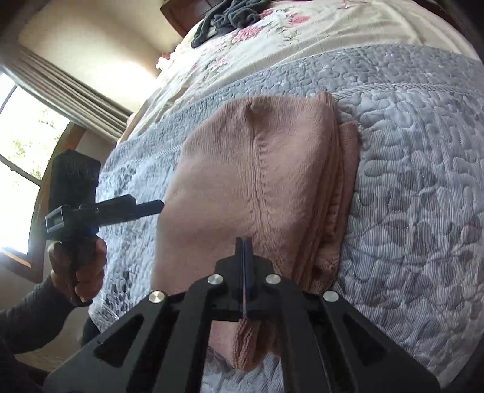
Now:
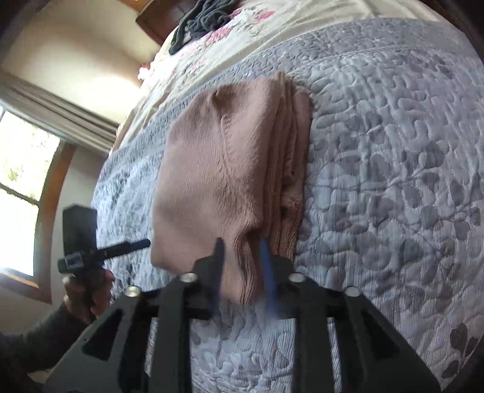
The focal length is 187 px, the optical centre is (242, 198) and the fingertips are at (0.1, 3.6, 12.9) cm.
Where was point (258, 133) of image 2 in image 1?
[308, 177]
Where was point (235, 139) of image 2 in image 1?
[273, 173]
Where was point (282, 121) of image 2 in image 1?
[330, 161]
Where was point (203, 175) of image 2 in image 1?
[226, 209]
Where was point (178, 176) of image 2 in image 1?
[195, 200]
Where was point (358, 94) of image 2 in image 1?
[415, 142]
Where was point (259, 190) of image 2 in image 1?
[294, 248]
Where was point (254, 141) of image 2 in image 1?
[301, 186]
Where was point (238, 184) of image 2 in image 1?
[271, 235]
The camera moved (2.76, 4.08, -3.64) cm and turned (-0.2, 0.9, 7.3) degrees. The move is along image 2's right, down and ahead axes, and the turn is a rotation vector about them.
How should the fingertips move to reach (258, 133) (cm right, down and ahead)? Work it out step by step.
Match in image 1: (308, 177)
Lens distortion: small
With the camera's turn undone = (308, 177) rotated by (0.2, -0.9, -7.3) degrees = (302, 168)
Parallax in x = 302 - 258 = 44 px
Pixels from centre = 302 - 242 = 60 px
Depth = (focal length × move right - pixels from centre × move ahead) / parallax = (187 × 2.76 - 60 × (-3.64)) / 44 = (516.12 - (-218.4)) / 44 = 734.52 / 44 = 16.7 cm
Right of the camera ≈ 1.5 cm
Down from the camera ≈ -6.1 cm
Offset = (right, down, depth) - fingertips = (1.5, -6.1, 16.7) - (0.1, 3.6, 12.9) = (1.4, -9.7, 3.8) cm
Would the fingertips close on that exact spot? no
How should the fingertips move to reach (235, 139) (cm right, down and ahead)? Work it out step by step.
Match in image 1: (273, 173)
Lens distortion: small
With the camera's turn undone = (273, 173) rotated by (0.2, -0.9, -7.3) degrees = (267, 169)
Parallax in x = 267 - 235 = 32 px
Pixels from centre = 267 - 242 = 25 px
Depth = (focal length × move right - pixels from centre × move ahead) / parallax = (187 × 2.76 - 25 × (-3.64)) / 32 = (516.12 - (-91)) / 32 = 607.12 / 32 = 19.0 cm
Right of the camera ≈ -0.8 cm
Down from the camera ≈ -6.2 cm
Offset = (right, down, depth) - fingertips = (-0.8, -6.2, 19.0) - (0.1, 3.6, 12.9) = (-0.9, -9.8, 6.1) cm
Would the fingertips close on that exact spot? no
